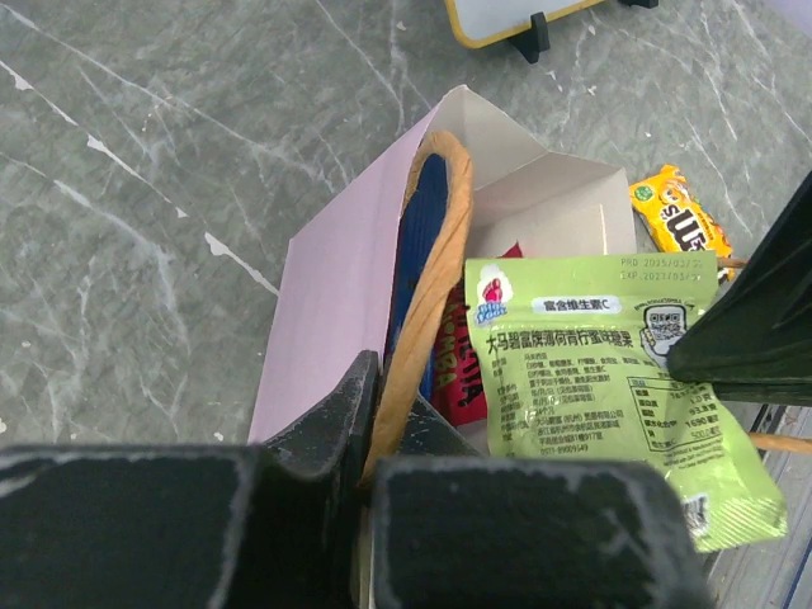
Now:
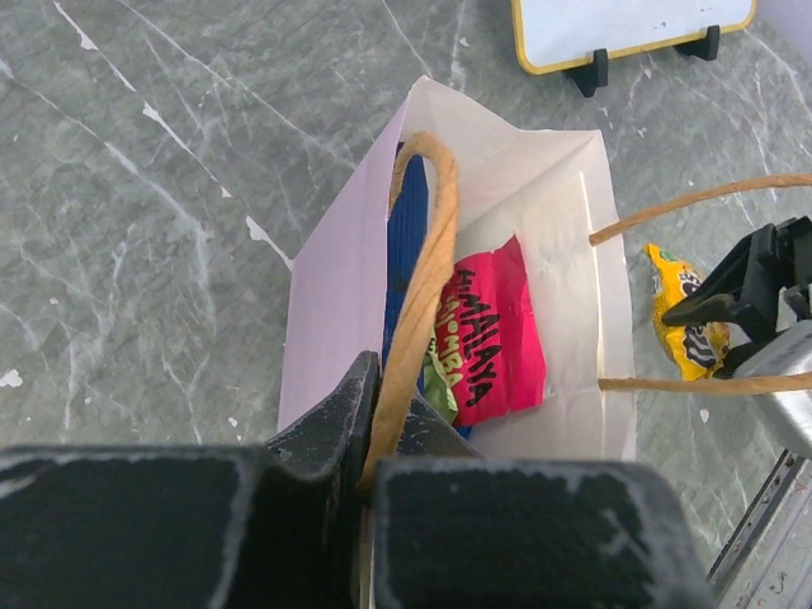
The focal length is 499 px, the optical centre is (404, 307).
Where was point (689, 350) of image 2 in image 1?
moved
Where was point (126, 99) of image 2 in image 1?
[69, 134]
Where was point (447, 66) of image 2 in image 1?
[386, 53]
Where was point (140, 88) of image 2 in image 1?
[81, 121]
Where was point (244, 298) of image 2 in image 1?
[213, 314]
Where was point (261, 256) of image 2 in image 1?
[225, 270]
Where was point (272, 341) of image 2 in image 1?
[246, 352]
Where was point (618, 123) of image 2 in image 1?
[567, 85]
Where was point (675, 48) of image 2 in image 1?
[616, 1]
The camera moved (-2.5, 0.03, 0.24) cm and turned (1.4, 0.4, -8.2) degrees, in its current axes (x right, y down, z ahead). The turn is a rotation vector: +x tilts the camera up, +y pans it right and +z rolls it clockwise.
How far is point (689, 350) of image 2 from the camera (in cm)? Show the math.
In image 1: it moved, so can't triangulate
Depth: about 32.1 cm
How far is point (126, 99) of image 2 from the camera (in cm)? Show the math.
In image 1: (69, 134)
Lens distortion: small
Without the rotation = (69, 134) rotated by (-1.4, -0.4, 8.2) degrees = (94, 101)
Shift in x = 94 - 126 = -32 px
Pixels from centre = 94 - 404 = -310 px
Depth = (focal length * move right - pixels from centre * move ahead) / shift = (499 * (-2.5) - (-310) * 0.24) / (-32) = (-1247.5 - (-74.4)) / (-32) = -1173.1 / (-32) = 36.7 cm
